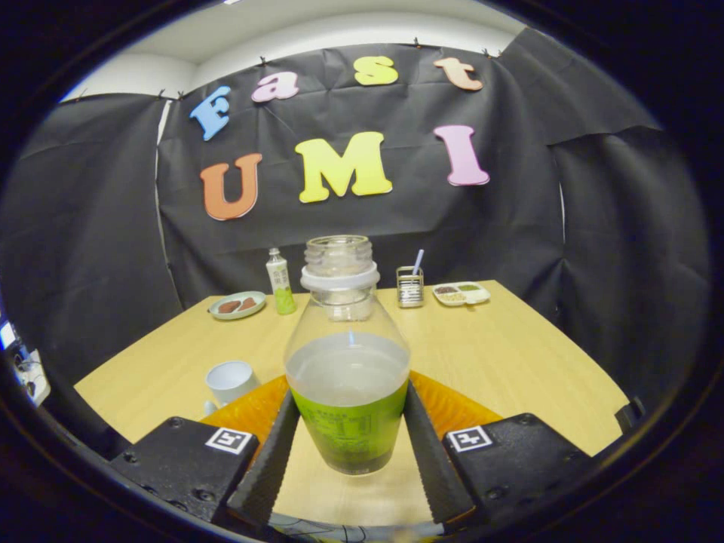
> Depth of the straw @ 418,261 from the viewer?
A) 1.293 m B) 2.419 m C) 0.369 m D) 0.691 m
D
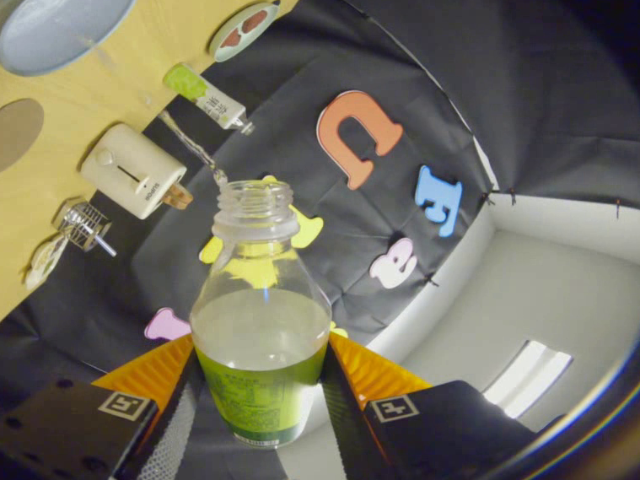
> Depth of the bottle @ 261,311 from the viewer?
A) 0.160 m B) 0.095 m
B
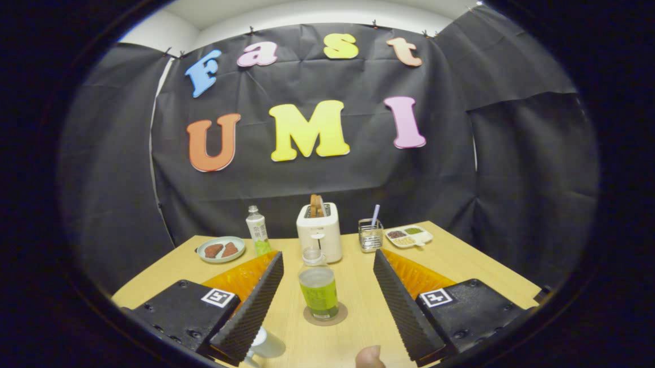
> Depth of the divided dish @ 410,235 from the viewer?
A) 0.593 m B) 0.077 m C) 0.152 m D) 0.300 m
A
